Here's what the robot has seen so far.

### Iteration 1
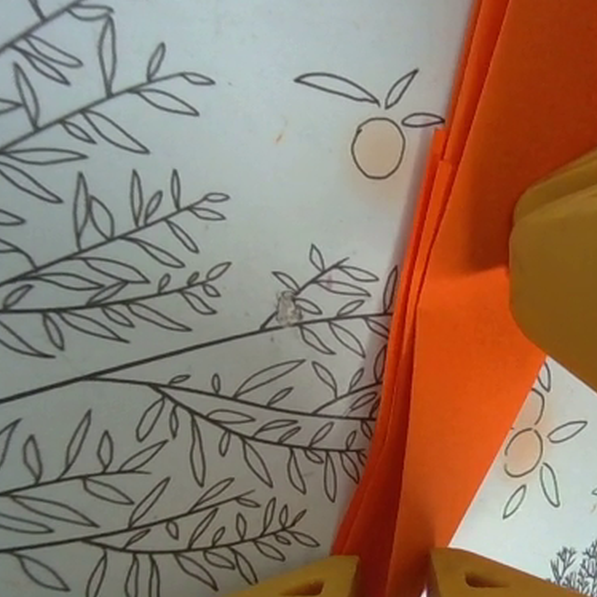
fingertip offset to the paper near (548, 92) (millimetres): 23 right, 66 up, 33 forward

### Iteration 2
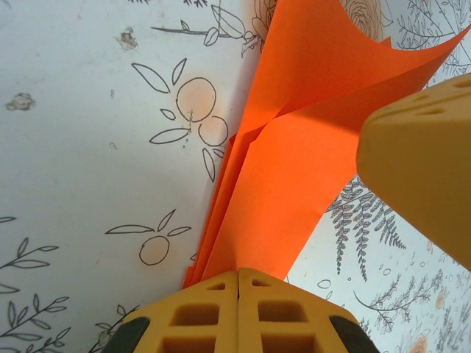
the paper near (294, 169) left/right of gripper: right

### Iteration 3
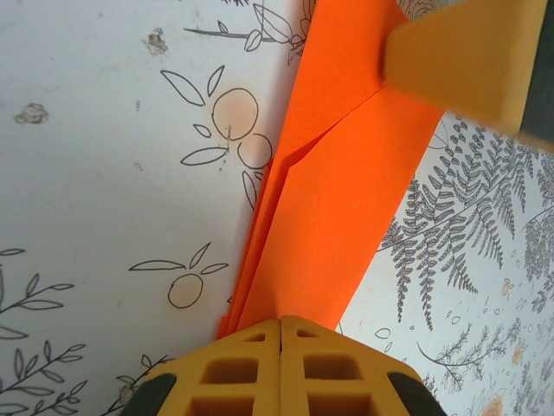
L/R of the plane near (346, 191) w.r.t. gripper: right
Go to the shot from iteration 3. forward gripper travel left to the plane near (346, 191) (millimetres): 24
